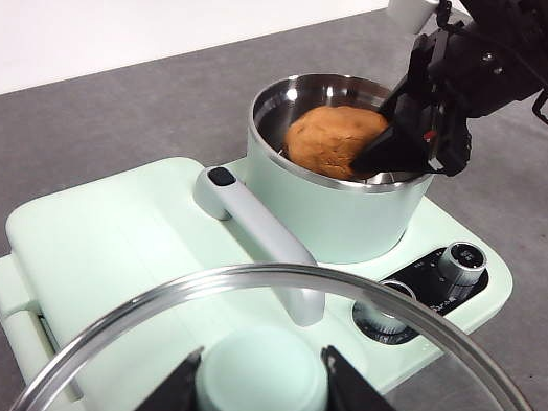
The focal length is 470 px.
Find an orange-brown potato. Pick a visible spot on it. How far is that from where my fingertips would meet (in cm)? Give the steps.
Where the fingertips would meet: pixel (265, 365), depth ≈ 12.3 cm
Orange-brown potato: pixel (324, 140), depth ≈ 37.2 cm
Forward = object depth - fingertip depth = 37.2 - 12.3 = 24.9 cm
Right of the fingertips ≈ 4.8 cm
Down from the fingertips ≈ -11.7 cm
Total distance = √(forward² + right² + down²) = √(24.9² + 4.8² + (-11.7)²) = 27.9 cm
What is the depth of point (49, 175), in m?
0.513
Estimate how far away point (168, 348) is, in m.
0.293
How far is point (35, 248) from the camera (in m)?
0.336
